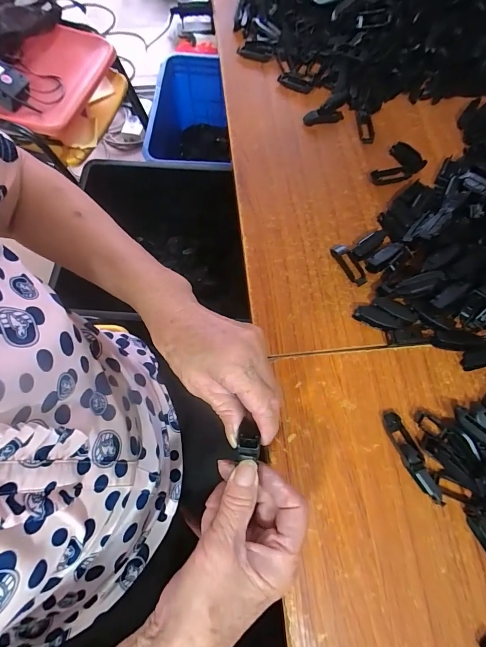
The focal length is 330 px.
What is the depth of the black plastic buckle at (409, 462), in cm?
31.4
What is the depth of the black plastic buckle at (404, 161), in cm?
44.2
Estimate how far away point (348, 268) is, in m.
0.387
